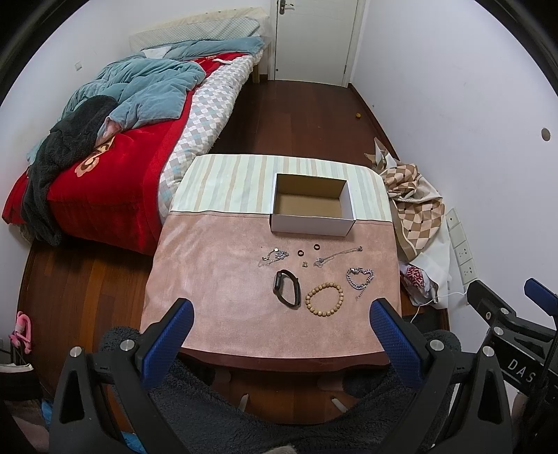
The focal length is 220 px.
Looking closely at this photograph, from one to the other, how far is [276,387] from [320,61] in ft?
9.047

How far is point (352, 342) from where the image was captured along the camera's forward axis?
37.8cm

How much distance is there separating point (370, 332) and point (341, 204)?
1.030ft

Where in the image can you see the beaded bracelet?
(324, 299)

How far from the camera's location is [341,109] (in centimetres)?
167.5

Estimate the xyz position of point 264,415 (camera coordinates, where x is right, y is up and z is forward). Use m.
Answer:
(-0.062, -0.682, 0.607)

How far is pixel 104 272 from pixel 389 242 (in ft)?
4.074

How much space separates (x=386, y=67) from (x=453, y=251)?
4.796 feet

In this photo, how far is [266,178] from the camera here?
1.881 ft

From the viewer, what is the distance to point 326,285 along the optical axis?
1.418ft

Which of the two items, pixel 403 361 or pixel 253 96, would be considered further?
pixel 253 96

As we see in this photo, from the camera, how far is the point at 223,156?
61.5cm

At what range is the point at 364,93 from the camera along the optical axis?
1.658 meters

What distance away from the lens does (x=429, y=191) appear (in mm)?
829

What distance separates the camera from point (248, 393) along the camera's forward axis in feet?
2.142

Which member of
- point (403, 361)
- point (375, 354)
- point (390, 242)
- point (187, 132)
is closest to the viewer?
point (403, 361)

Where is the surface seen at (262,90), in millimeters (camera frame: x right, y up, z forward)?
(-183, 1494, 1807)

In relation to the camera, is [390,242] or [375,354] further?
[390,242]
